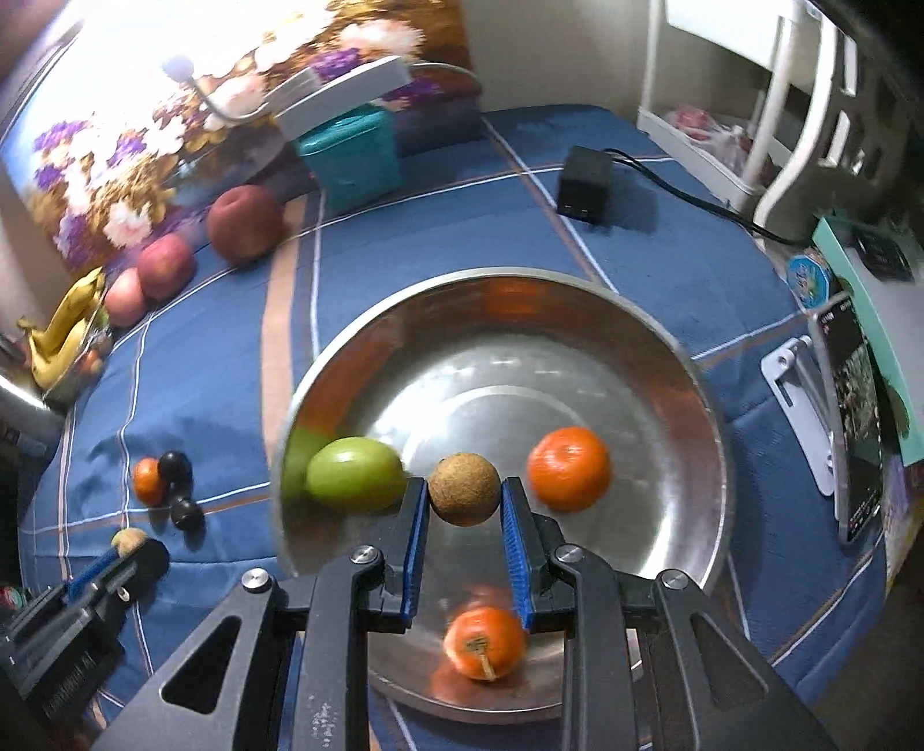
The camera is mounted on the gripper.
Measured from the brown round fruit at (x=464, y=487), is the bowl at (x=681, y=358) up or down in the camera frame?
Up

What 3D move in camera directions (left/right, up/down, forward/back) takes the green fruit at (x=353, y=475) to the position of the black adapter at (x=583, y=185)? Roughly is fine.
Right: 6 in, then up: 8 in, then forward: 2 in

quick one: does the green fruit at (x=353, y=475) move right or left to get to the bowl at (x=681, y=358)?
Right

Would a person carrying the bowl at (x=681, y=358) over to the brown round fruit at (x=464, y=487) have to move it toward the right or the left side of the photo?
Left

In camera depth, does carrying the brown round fruit at (x=464, y=487) to the bowl at (x=681, y=358) take it farther from the lens or closer to the lens?
Farther

Would the brown round fruit at (x=464, y=487) turn out too wide for fingers spreading to 2 in?
No

